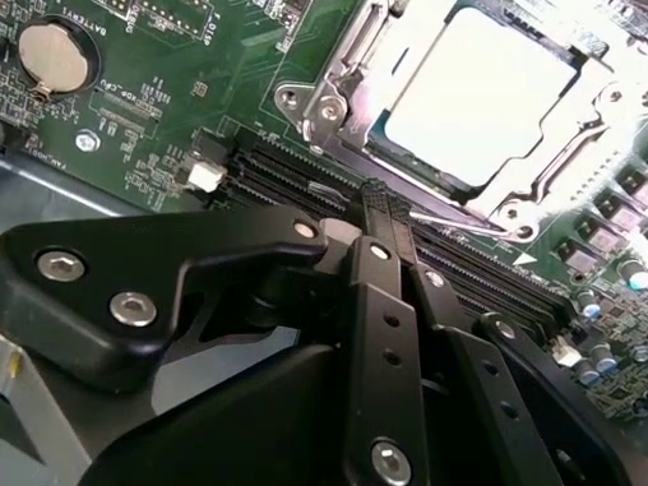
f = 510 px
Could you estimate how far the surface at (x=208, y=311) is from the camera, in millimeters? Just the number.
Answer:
97
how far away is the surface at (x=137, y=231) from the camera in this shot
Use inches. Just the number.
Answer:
3.5
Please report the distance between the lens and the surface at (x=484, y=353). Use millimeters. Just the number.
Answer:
96
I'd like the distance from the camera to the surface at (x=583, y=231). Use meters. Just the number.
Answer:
0.175
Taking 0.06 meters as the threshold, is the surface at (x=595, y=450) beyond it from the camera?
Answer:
yep
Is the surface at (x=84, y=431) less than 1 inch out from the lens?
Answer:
nope
